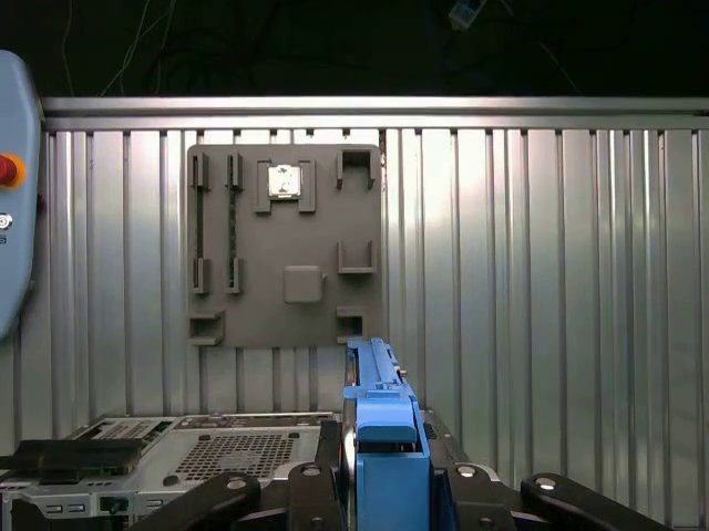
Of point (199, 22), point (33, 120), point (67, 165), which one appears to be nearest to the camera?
point (33, 120)

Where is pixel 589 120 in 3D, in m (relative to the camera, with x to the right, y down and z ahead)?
(0.267, -0.172, 0.492)

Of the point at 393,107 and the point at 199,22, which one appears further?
the point at 199,22

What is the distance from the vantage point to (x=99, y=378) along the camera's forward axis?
473 mm

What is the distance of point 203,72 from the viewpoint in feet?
4.319

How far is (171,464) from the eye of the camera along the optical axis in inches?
13.53

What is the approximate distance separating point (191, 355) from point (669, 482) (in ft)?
1.836

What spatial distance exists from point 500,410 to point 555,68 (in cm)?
125.8

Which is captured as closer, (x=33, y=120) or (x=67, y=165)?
(x=33, y=120)

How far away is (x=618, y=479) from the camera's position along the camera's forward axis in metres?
0.493

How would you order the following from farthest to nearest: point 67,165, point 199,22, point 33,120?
point 199,22 → point 67,165 → point 33,120

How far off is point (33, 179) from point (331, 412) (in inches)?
15.37

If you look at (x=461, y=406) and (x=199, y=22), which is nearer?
(x=461, y=406)

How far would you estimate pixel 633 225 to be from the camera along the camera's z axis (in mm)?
497

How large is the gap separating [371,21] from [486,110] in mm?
1025

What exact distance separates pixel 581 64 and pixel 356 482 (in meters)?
1.585

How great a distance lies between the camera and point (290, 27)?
132.2 cm

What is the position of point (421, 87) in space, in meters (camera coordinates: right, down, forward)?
(0.205, -0.563, 1.339)

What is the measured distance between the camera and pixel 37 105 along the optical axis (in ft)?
1.470

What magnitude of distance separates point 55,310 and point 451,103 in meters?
0.490

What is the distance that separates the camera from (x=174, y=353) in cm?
47.6

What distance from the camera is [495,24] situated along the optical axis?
4.397 ft

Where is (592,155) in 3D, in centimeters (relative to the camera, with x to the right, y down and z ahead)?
(27.1, -13.3, 49.6)
